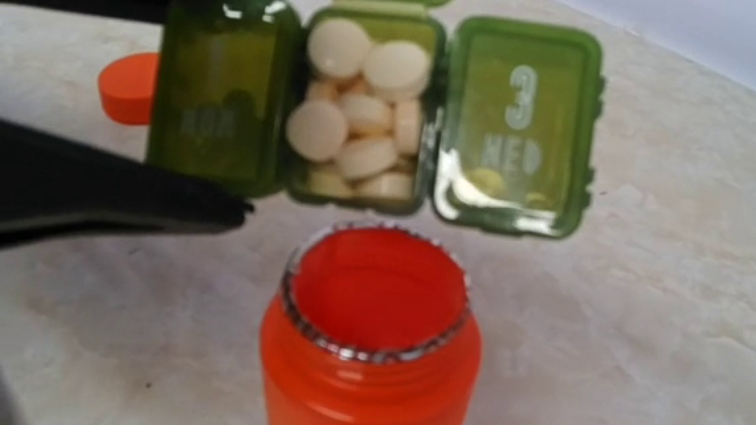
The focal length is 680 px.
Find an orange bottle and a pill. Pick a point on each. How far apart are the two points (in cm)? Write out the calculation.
Orange bottle: pixel (372, 344), depth ≈ 13.7 cm
Pill: pixel (315, 129), depth ≈ 12.4 cm
Gap in the image plane ≈ 4.2 cm
Depth gap = 13.7 - 12.4 = 1.3 cm
Total distance = √(gap in the image plane² + depth gap²) = √(4.2² + 1.3²) = 4.4 cm
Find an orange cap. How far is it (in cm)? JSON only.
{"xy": [127, 80], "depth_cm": 34.0}
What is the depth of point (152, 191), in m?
0.112
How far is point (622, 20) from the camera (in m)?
0.528
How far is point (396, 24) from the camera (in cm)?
12.6
